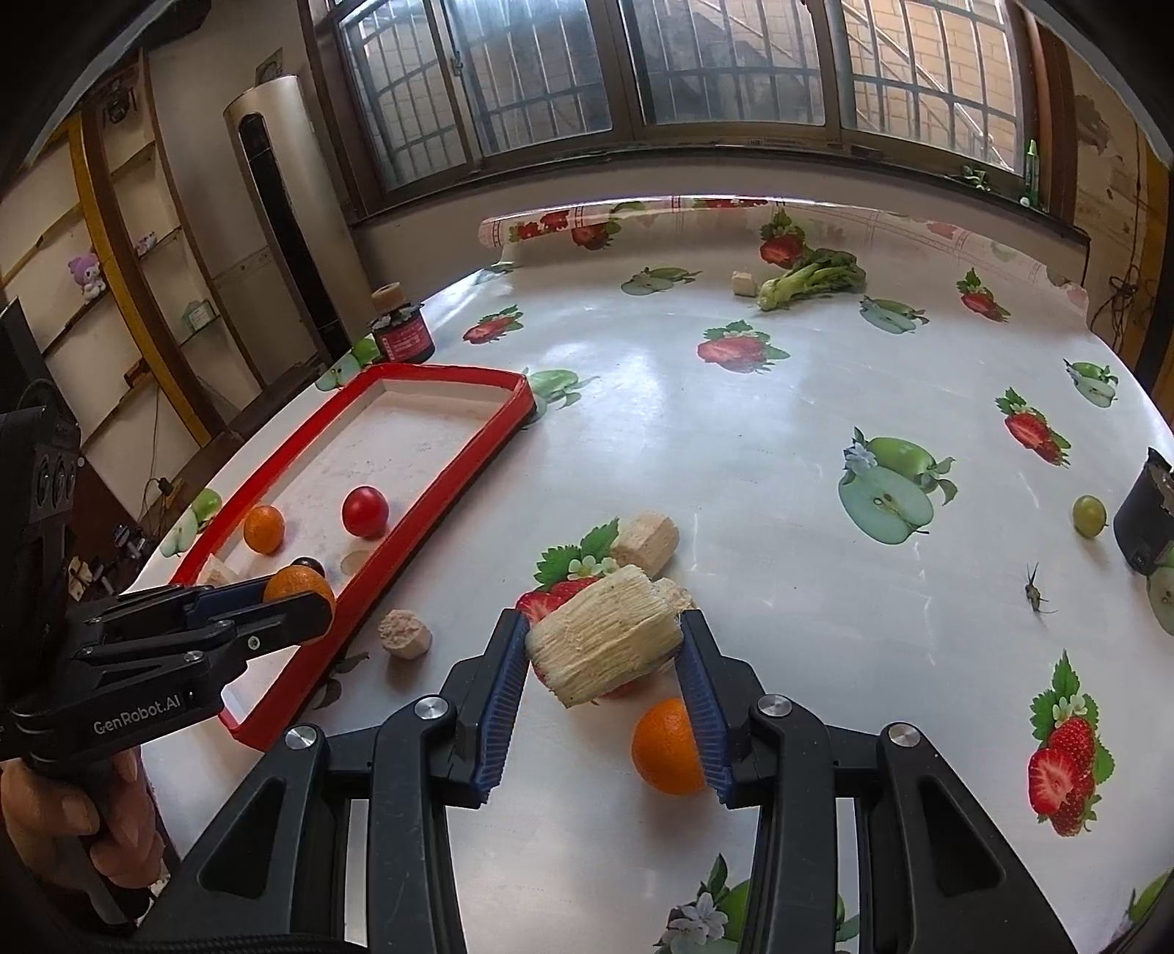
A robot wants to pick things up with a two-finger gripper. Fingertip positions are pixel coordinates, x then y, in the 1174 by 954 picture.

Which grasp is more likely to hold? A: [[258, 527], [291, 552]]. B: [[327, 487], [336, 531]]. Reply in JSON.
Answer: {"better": "A", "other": "misses"}

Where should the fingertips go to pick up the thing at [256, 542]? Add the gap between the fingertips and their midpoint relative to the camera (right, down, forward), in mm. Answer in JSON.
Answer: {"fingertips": [[246, 567], [301, 510]], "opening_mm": 65, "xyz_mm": [-247, 25, 278]}

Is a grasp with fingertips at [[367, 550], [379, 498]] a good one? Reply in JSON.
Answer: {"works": true}

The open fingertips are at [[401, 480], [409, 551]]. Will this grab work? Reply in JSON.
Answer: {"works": false, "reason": "slips"}

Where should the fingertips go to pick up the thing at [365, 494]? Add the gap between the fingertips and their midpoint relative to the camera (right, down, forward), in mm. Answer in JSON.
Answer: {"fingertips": [[333, 539], [414, 518]], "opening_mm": 66, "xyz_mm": [-146, 15, 265]}

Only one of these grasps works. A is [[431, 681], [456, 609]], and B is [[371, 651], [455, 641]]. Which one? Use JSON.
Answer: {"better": "B", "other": "slips"}

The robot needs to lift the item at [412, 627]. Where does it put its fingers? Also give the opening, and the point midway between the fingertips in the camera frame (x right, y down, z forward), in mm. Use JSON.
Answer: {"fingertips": [[383, 674], [438, 611]], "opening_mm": 45, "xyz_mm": [-95, 69, 207]}

